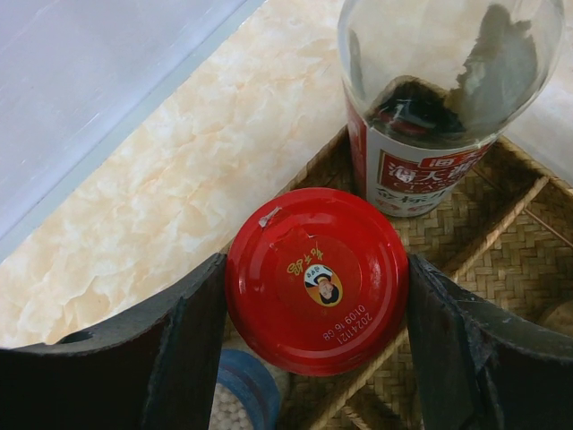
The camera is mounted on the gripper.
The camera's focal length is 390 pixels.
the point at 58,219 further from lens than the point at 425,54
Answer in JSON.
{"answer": true}
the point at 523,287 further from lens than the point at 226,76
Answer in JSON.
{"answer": false}
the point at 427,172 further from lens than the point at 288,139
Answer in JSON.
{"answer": false}
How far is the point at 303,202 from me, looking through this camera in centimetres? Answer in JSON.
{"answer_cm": 13.9}
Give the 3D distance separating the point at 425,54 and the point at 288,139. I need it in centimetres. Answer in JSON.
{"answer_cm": 19.9}
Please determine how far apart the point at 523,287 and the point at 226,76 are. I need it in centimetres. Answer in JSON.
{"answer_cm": 27.0}
